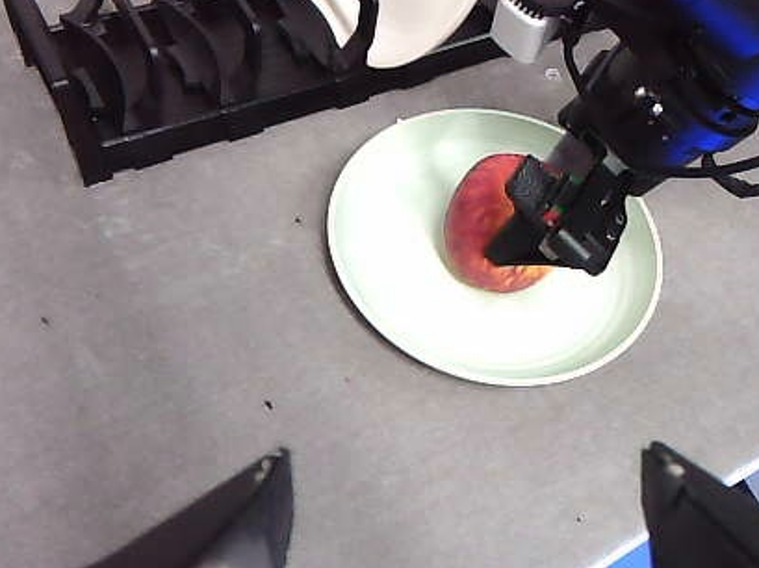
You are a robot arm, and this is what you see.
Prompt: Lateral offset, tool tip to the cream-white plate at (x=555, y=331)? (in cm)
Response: It's 5 centimeters to the right.

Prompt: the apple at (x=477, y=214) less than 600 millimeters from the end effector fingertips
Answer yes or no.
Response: Yes.

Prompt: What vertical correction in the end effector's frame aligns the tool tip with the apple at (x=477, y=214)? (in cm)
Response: It's 4 centimeters down in the gripper's frame.

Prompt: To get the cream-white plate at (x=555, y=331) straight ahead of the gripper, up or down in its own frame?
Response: You'd move down.

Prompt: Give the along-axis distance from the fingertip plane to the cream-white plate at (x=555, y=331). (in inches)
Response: Something like 13 inches.

